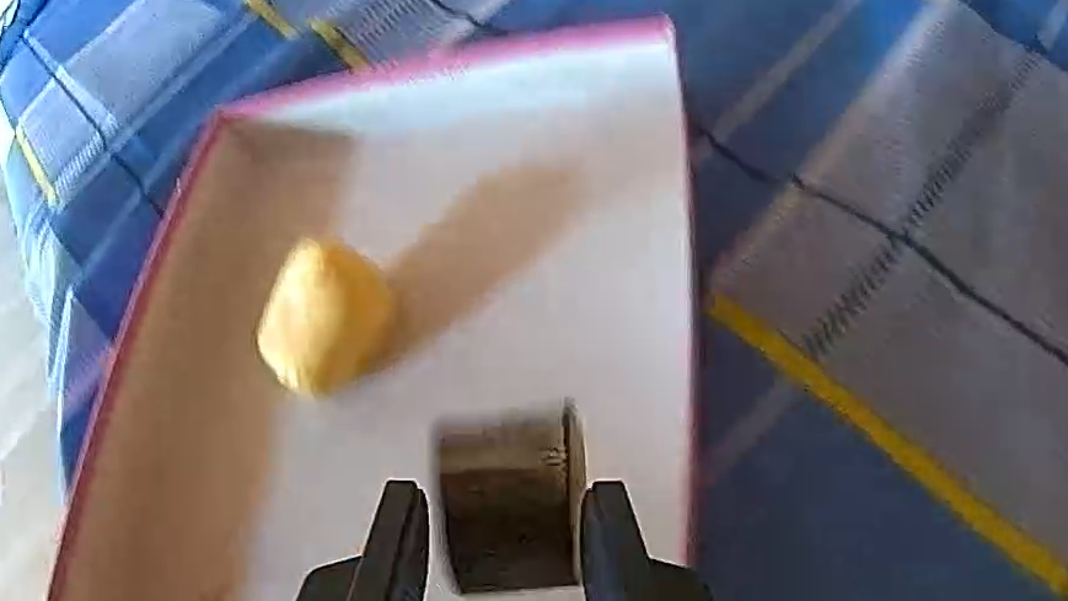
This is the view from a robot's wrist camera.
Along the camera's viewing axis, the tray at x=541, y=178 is 0.247 m out.
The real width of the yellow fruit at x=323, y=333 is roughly 0.040 m.
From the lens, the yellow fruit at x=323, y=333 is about 0.213 m away.
